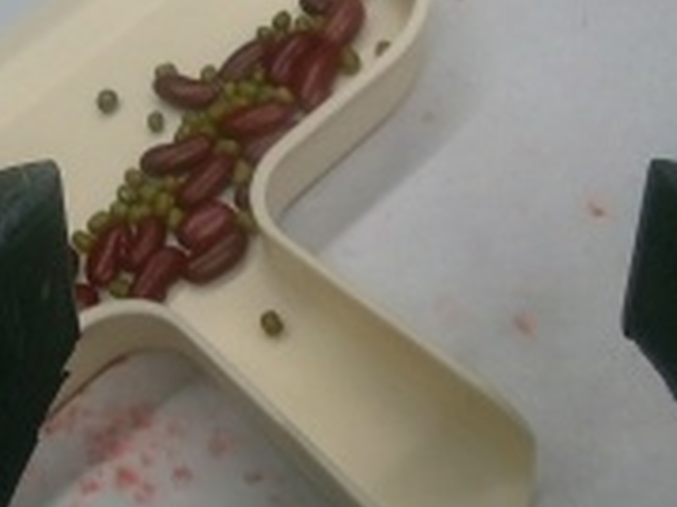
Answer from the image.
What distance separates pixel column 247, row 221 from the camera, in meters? I'd say 0.171 meters.
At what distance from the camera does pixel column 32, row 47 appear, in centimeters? Looks like 20.9 centimeters.
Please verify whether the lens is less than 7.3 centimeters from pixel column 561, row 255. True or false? False.
